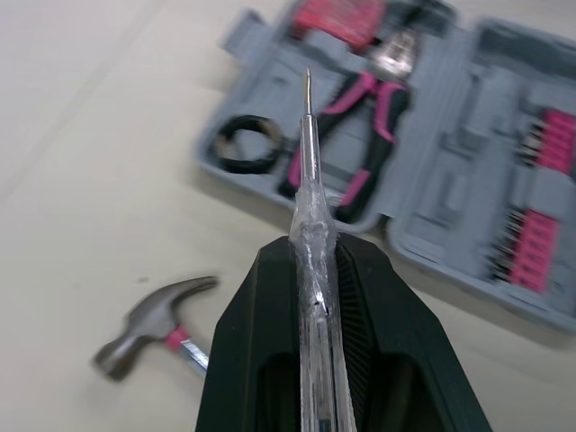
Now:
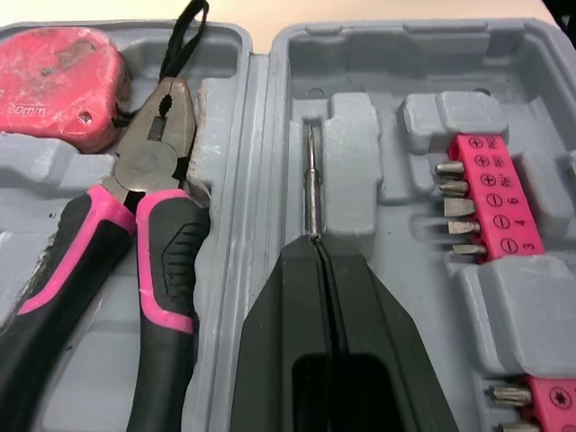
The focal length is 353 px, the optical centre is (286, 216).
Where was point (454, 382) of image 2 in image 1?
[494, 208]
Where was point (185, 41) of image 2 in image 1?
[424, 9]
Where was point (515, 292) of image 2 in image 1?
[540, 181]
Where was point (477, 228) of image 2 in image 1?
[537, 154]
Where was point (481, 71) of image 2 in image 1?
out of view
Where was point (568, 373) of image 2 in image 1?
[545, 214]
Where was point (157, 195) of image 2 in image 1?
[393, 85]
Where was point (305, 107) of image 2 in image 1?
[474, 68]
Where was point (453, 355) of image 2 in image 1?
[498, 200]
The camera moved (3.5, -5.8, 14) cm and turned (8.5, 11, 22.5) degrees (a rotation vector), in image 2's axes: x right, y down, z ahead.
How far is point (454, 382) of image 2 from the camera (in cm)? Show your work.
In image 1: (494, 208)
Lens distortion: small
With the camera's turn undone = (494, 208) rotated by (-8.5, -11, -22.5) degrees = (404, 198)
Parallax in y = 198 − 382 = -184 px
Pixels from centre = 198 − 216 = -18 px
Depth = (focal length × move down − pixels from centre × move ahead) ÷ parallax = (353 × (-5.8) − (-18) × 14) ÷ (-184) = (-2047.4 − (-252)) ÷ (-184) = -1795.4 ÷ (-184) = 9.8 cm
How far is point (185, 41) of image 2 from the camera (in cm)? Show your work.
In image 1: (424, 9)
Lens distortion: small
With the camera's turn undone = (424, 9) rotated by (-8.5, -11, -22.5) degrees = (276, 59)
Parallax in x = 276 − 185 = 91 px
Pixels from centre = 276 − 286 = -10 px
Depth = (focal length × move right − pixels from centre × move ahead) ÷ parallax = (353 × 3.5 − (-10) × 14) ÷ 91 = (1235.5 − (-140)) ÷ 91 = 1375.5 ÷ 91 = 15.1 cm
